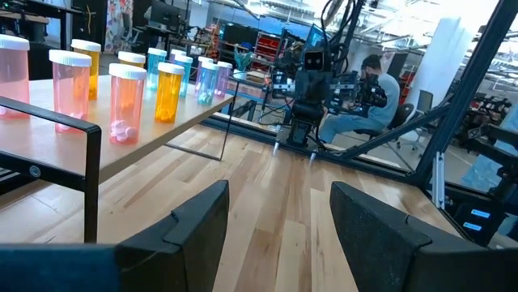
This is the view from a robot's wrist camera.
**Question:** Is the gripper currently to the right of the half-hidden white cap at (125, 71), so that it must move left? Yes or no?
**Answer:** Yes

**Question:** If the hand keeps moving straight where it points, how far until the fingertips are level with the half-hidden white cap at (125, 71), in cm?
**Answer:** Still 10.7 centimetres.

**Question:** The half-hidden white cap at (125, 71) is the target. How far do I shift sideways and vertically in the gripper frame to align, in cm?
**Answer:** Move the gripper 11.3 centimetres left and 4.2 centimetres up.

